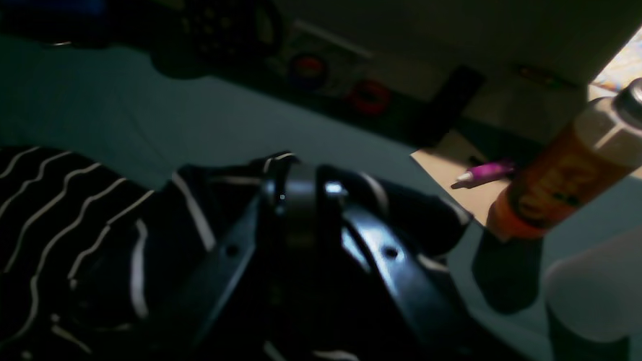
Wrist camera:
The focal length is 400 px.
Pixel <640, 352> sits 36.2 cm from the camera.
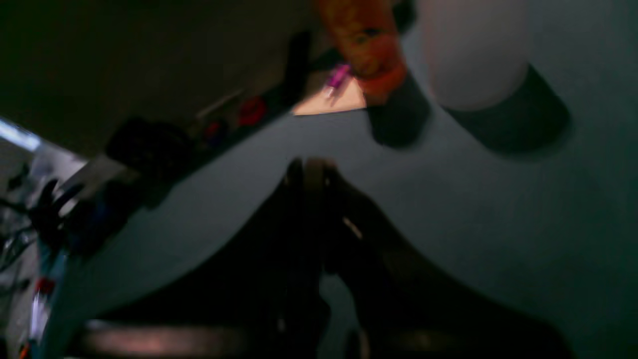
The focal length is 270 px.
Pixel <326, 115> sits 33.3 cm from the camera.
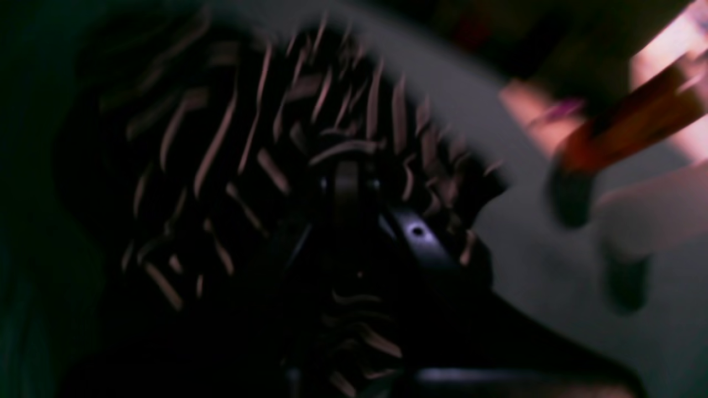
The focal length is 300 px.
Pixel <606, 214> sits 35.4 cm from the camera.
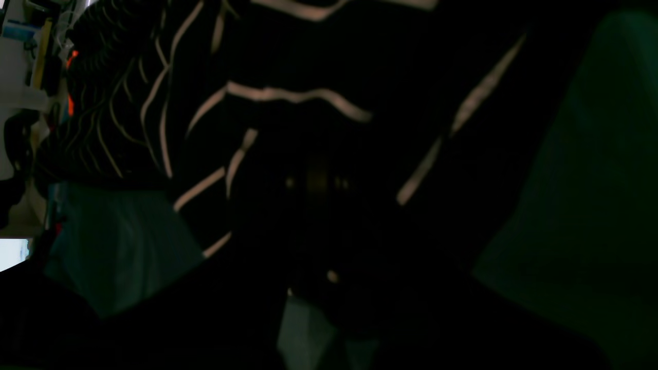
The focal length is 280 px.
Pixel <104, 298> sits 31.2 cm from the camera.
